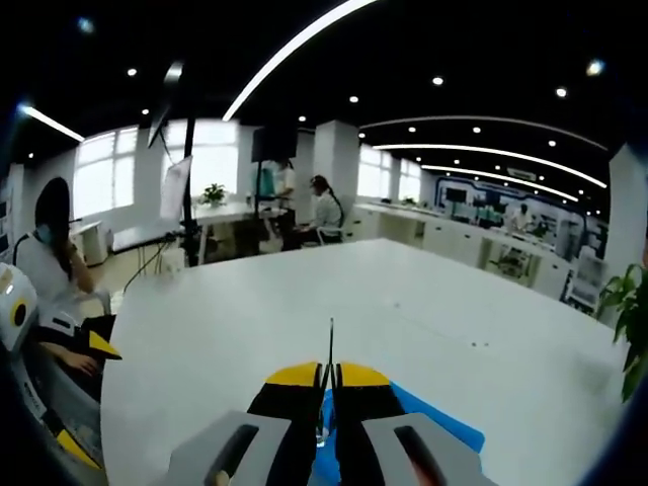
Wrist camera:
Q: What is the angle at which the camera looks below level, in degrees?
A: 14
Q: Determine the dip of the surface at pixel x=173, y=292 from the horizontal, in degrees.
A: 0
